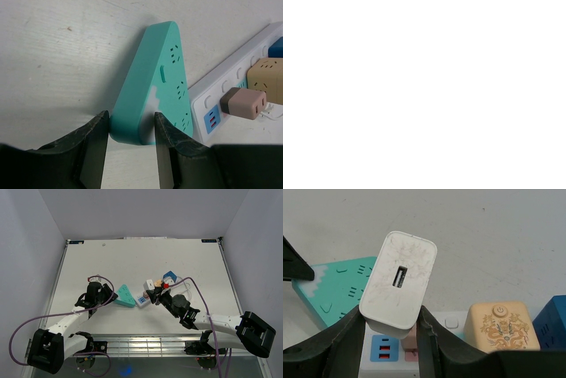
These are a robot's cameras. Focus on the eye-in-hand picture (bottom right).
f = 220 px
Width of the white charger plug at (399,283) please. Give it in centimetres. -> 3.1 centimetres
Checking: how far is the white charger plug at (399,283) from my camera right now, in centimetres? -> 12.4 centimetres
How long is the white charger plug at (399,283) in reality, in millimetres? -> 59 millimetres
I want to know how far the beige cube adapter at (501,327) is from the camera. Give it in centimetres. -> 21.0 centimetres
